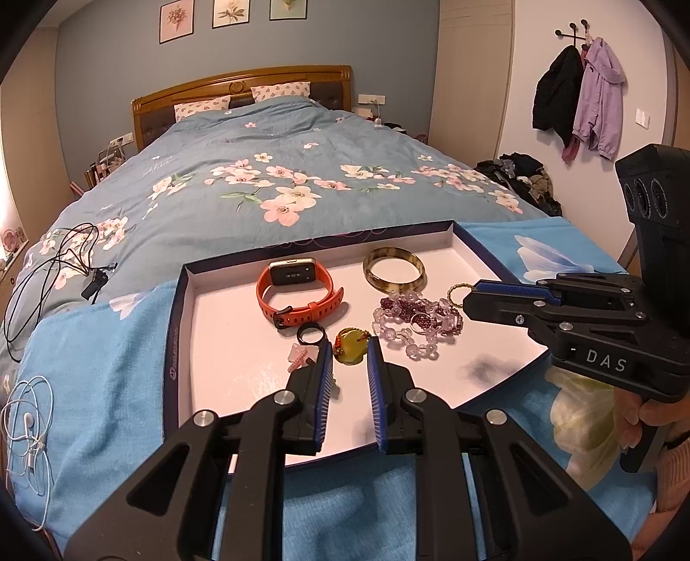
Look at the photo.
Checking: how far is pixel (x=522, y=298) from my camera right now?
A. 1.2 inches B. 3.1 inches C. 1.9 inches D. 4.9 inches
D
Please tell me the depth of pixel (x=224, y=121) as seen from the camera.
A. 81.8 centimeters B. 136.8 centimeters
B
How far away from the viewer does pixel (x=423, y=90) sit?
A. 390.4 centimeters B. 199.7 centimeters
B
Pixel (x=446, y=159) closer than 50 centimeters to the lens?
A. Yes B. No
B
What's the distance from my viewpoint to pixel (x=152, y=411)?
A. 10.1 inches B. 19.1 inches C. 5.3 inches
C
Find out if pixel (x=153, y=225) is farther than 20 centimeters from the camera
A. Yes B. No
A
